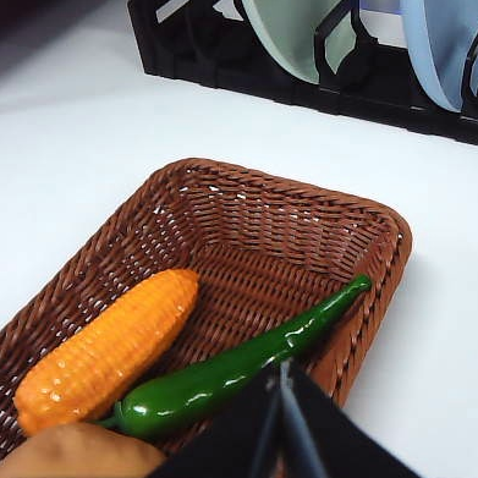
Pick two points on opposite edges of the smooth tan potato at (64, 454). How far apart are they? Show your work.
True size: about 6.8 cm
Endpoints: (6, 458), (154, 448)
Size in pixels = sqrt((154 - 6)^2 + (458 - 448)^2) = 148 px
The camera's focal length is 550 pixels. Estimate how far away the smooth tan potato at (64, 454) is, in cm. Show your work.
Distance from the camera = focal length * true size / size in pixels = 550 * 6.8 / 148 = 25.3 cm
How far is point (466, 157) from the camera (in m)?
0.50
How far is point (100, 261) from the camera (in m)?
0.36
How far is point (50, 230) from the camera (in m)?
0.47
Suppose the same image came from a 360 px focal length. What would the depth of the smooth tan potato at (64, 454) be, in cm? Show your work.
Distance from the camera = focal length * true size / size in pixels = 360 * 6.8 / 148 = 16.5 cm
